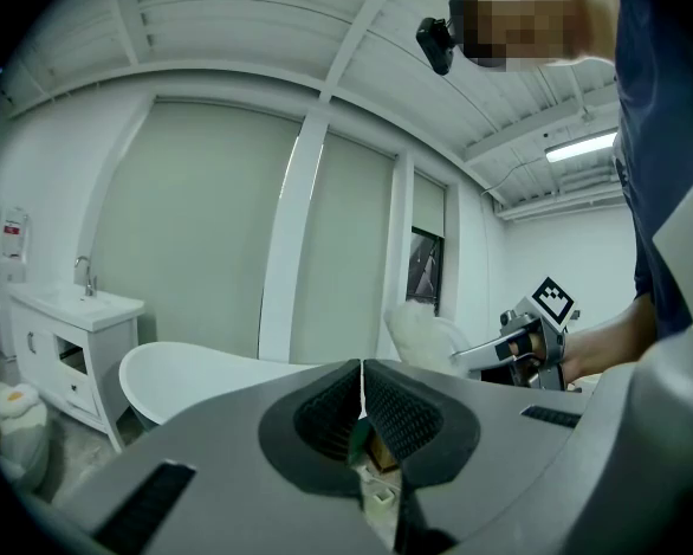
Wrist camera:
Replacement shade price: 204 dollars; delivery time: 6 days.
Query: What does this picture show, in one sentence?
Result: It shows a close view of a gripper's closed fingers in a white room with bathroom fixtures, with a person standing on the right.
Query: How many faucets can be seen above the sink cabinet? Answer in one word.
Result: One
Query: How much distance separates the camera from the spot at pixel (313, 322), in metres?
Result: approximately 1.35 m
Query: Depth-wise, how much farther is the spot at pixel (517, 239) than the tub at (205, 380), in metres?
Result: approximately 1.30 m
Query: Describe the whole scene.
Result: A gripper with dark, ridged fingertips fills the bottom of a fisheye view of a bright white room. Behind it are a white bathtub, a white sink cabinet and tall windows with pale shades pulled down. On the right, a person in dark blue clothing holds another gripper-like device next to something white and fluffy.
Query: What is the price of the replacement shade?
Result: The replacement shade costs 204 dollars.
